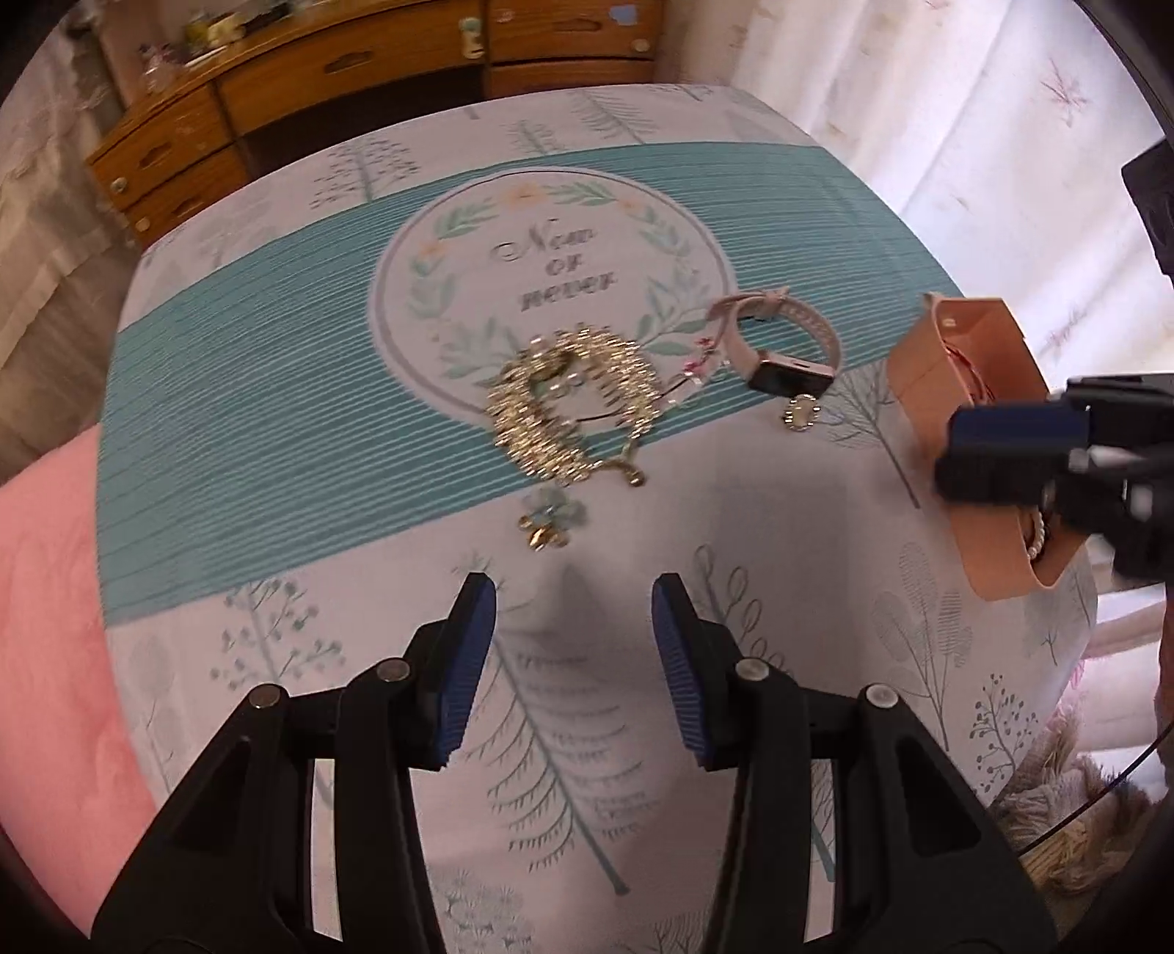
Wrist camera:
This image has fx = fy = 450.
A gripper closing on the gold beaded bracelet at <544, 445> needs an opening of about 7 cm.
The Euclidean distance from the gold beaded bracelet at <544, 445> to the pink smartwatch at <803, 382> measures 13 cm.
